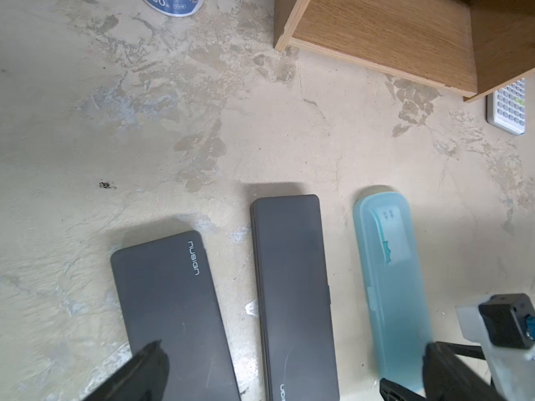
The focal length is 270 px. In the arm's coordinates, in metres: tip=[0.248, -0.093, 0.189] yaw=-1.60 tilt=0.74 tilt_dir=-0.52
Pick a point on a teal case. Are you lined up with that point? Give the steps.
Teal case: at (399, 317)
Where the gripper would land, going straight down: (224, 292)
Offset right in the picture ≈ 0.191 m
Offset up in the picture ≈ -0.032 m
Picture right, in the arm's axes = (cos(yaw), sin(yaw)) = (cos(-1.60), sin(-1.60)) = (-0.029, -1.000)
Picture up, in the arm's axes = (-sin(yaw), cos(yaw)) = (1.000, -0.029)
Move = offset right × picture right + offset up × picture up = 0.191 × (-0.029, -1.000) + (-0.032) × (1.000, -0.029) = (-0.038, -0.190) m
Target = tip + move = (0.248, -0.093) + (-0.038, -0.190) = (0.210, -0.283) m
Length of the move = √((-0.038)² + (-0.190)²) = 0.194 m
Lined up (within 0.02 m)? 0.194 ≥ 0.02, so no
